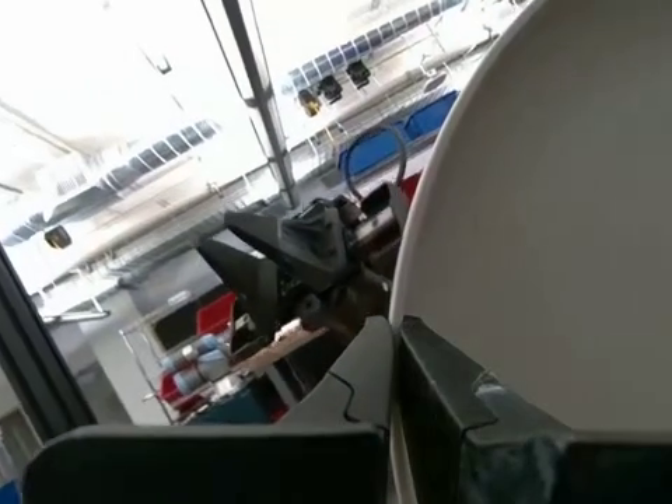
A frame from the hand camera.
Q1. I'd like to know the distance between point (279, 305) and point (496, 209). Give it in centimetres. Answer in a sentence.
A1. The segment joining point (279, 305) and point (496, 209) has a length of 22.7 centimetres.

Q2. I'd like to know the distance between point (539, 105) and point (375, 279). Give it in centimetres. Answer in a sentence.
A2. The segment joining point (539, 105) and point (375, 279) has a length of 20.5 centimetres.

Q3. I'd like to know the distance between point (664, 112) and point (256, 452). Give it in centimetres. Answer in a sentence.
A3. The segment joining point (664, 112) and point (256, 452) has a length of 15.2 centimetres.

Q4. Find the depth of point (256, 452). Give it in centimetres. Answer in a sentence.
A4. Point (256, 452) appears at a camera distance of 3.4 centimetres.

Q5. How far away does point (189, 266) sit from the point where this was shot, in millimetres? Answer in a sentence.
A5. The depth of point (189, 266) is 4324 millimetres.

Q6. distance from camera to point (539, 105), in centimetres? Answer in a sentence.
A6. Relative to the camera, point (539, 105) sits at a depth of 12.5 centimetres.

